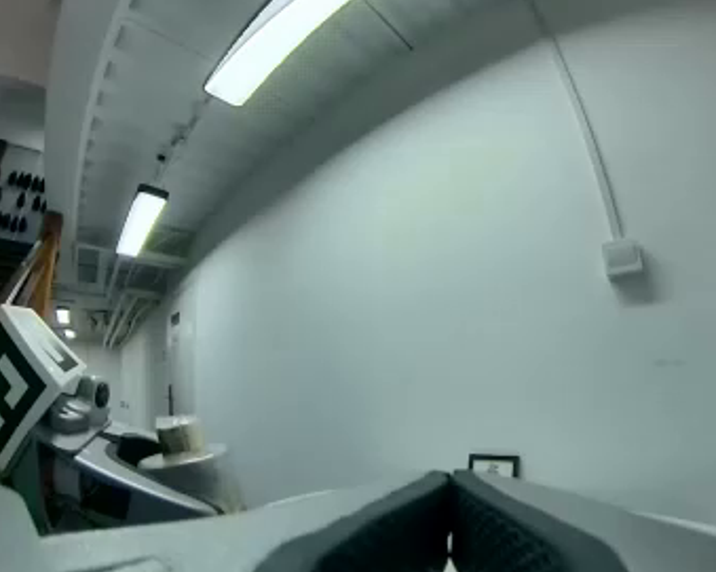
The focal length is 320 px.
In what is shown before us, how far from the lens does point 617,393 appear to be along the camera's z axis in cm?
54.8

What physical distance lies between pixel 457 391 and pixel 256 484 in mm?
1384

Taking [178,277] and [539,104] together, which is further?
[178,277]

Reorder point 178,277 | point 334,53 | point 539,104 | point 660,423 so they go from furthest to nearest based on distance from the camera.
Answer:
point 178,277 → point 334,53 → point 539,104 → point 660,423

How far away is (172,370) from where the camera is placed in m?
3.025

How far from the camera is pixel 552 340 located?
0.695 m

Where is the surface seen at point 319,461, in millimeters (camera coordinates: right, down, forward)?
(-189, 724, 1260)

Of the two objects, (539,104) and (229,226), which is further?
(229,226)

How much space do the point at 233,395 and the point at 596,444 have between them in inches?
75.67

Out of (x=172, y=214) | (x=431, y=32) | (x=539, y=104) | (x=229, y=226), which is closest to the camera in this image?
(x=539, y=104)

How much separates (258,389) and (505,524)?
1800mm

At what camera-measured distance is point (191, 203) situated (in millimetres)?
2748

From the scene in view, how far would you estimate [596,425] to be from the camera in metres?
0.568

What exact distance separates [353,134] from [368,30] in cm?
51.6

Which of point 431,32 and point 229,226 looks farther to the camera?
point 229,226

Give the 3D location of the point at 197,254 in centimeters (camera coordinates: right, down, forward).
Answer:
(-146.6, -29.4, 293.7)

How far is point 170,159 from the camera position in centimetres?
222.2

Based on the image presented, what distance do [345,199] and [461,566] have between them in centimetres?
145.4

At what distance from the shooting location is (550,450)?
636 mm

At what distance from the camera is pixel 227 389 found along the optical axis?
2006mm

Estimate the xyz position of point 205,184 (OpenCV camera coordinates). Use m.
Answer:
(-1.219, -0.792, 2.521)

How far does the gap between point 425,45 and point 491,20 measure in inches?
13.41

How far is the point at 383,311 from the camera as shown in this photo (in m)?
1.141
